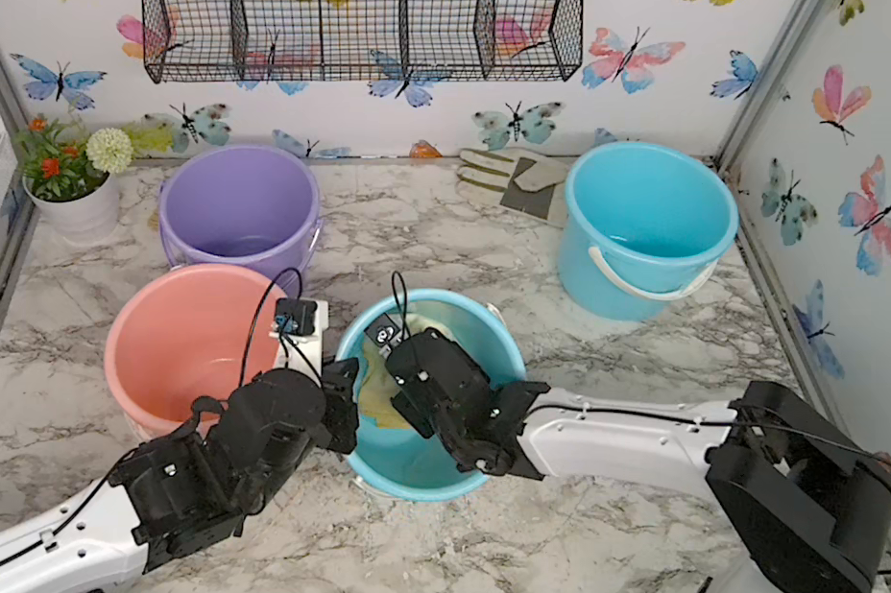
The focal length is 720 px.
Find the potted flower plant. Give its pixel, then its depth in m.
(68, 177), 1.020 m
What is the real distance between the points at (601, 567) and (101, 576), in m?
0.58
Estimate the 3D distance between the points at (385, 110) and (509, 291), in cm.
35.5
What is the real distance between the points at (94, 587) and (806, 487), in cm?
49.5
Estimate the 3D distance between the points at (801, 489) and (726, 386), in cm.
51.9
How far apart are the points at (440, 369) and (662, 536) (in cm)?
40.3
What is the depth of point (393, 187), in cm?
120.0
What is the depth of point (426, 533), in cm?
85.3
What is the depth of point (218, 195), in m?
0.96
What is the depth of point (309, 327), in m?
0.64
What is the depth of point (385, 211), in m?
1.17
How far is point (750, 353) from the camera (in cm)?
100.6
